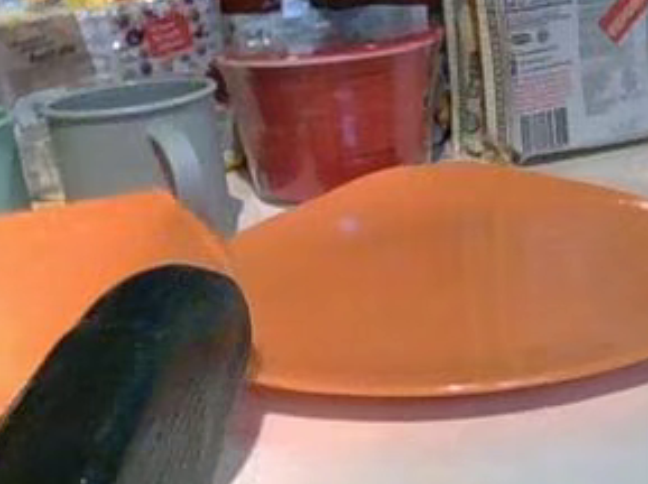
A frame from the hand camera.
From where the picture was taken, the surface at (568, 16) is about 483 mm away.
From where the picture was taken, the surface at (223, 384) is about 97 mm away.
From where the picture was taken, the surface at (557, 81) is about 492 mm away.
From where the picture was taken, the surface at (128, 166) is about 406 mm away.
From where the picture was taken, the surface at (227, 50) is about 562 mm away.
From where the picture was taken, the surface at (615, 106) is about 502 mm away.
